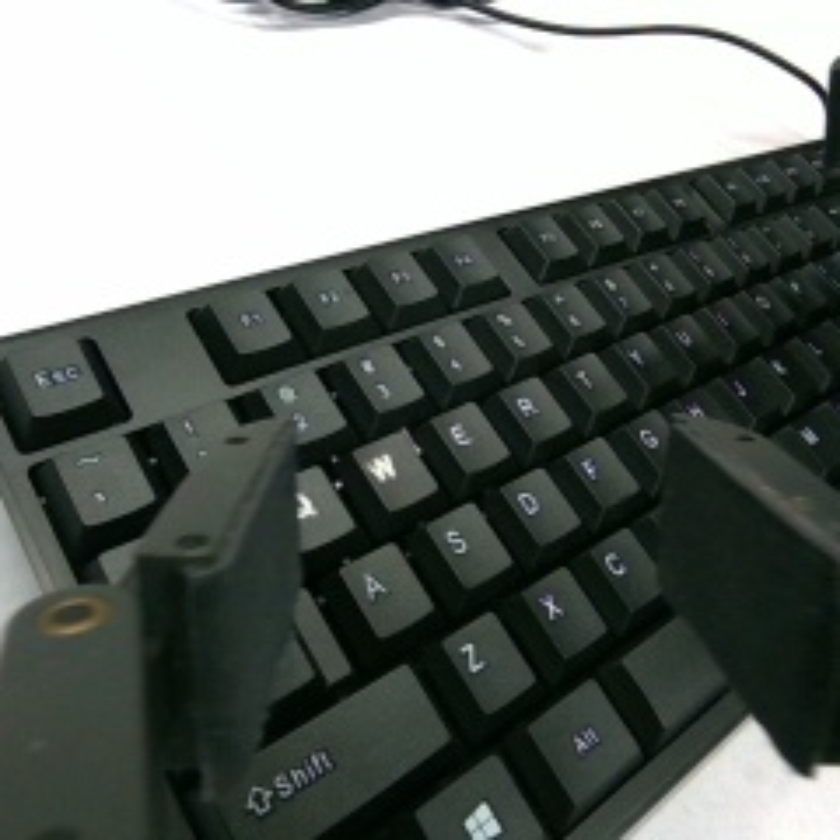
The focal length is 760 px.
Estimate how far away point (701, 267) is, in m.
0.21
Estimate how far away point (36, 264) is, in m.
0.17
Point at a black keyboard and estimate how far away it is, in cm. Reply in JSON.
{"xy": [768, 292], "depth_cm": 21.8}
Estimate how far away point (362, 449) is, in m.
0.14
